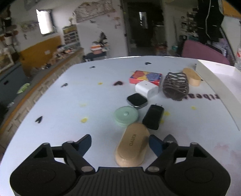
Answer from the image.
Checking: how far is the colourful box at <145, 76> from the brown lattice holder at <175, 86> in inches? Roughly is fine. 4
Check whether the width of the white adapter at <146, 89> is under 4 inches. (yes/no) Yes.
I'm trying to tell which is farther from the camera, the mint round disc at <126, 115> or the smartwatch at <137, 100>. smartwatch
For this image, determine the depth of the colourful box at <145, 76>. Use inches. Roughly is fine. 12
